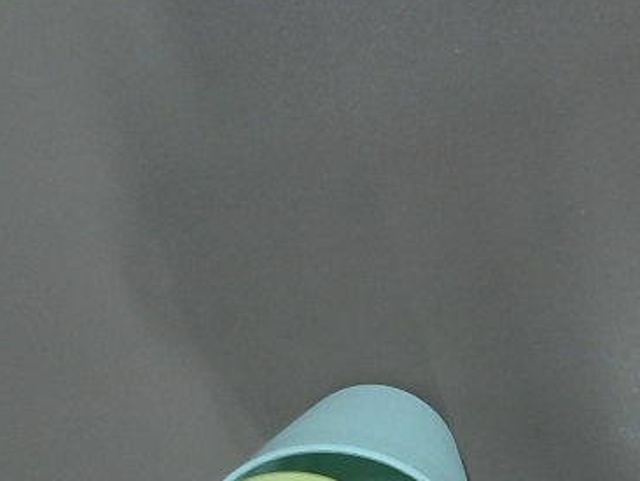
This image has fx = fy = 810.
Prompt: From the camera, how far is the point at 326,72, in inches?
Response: About 10.6 in

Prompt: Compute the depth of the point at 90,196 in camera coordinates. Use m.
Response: About 0.288 m

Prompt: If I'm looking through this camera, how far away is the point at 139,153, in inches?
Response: About 11.1 in

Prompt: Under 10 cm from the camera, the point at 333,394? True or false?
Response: False

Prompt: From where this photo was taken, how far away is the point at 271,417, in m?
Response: About 0.286 m

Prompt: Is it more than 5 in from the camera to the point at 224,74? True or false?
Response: True

